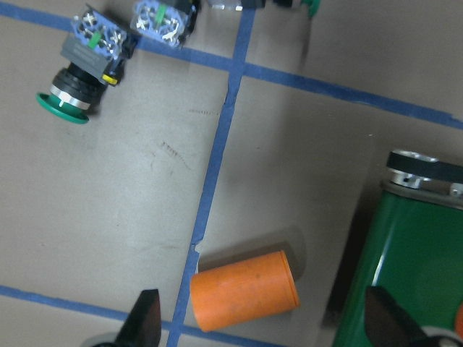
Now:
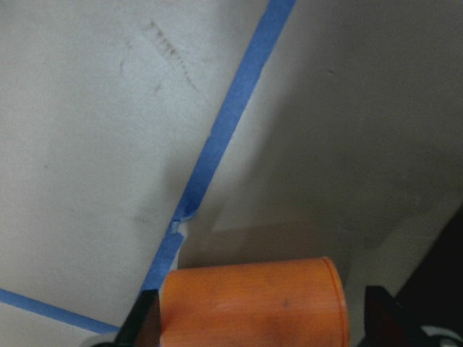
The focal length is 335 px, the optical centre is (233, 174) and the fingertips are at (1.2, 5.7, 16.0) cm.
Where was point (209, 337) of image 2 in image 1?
[218, 302]
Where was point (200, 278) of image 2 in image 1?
[210, 273]
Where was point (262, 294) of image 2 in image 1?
[244, 273]
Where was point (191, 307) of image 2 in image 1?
[206, 288]
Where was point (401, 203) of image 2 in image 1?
[320, 211]
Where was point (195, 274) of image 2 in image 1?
[207, 272]
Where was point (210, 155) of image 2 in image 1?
[205, 203]
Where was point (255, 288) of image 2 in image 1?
[241, 271]
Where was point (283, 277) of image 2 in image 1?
[255, 263]
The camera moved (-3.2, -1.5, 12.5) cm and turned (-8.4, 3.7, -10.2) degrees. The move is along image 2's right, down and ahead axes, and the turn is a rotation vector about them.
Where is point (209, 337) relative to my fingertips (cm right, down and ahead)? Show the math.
Match in image 1: (218, 302)
Lens distortion: small
Without the rotation = (218, 302) rotated by (8.4, -3.7, 10.2) degrees = (180, 243)
Shift in y = 243 − 337 = -94 px
Pixels from centre = 243 − 174 = 69 px
Depth = (focal length × move down − pixels from centre × move ahead) / shift = (335 × (-1.5) − 69 × 12.5) / (-94) = (-502.5 − 862.5) / (-94) = -1365 / (-94) = 14.5 cm
Right of the camera = (x − centre x) × depth / focal length = (209 − 233) × 14.5 / 335 = -1.0 cm
Down from the camera = (y − centre y) × depth / focal length = (337 − 174) × 14.5 / 335 = 7.1 cm
From the fingertips = (right, down, depth) − fingertips = (-1.0, 7.1, 14.5) − (1.2, 5.7, 16.0) = (-2.2, 1.4, -1.5) cm
If I closed now, would that point be between the fingertips? maybe
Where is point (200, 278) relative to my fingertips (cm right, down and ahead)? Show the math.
Match in image 1: (210, 273)
Lens distortion: small
Without the rotation = (210, 273) rotated by (8.4, -3.7, 10.2) degrees = (177, 215)
Shift in y = 215 − 278 = -63 px
Pixels from centre = 215 − 174 = 41 px
Depth = (focal length × move down − pixels from centre × move ahead) / shift = (335 × (-1.5) − 41 × 12.5) / (-63) = (-502.5 − 512.5) / (-63) = -1015 / (-63) = 16.1 cm
Right of the camera = (x − centre x) × depth / focal length = (200 − 233) × 16.1 / 335 = -1.6 cm
Down from the camera = (y − centre y) × depth / focal length = (278 − 174) × 16.1 / 335 = 5.0 cm
From the fingertips = (right, down, depth) − fingertips = (-1.6, 5.0, 16.1) − (1.2, 5.7, 16.0) = (-2.8, -0.7, 0.1) cm
If I closed now, would that point be between the fingertips? maybe
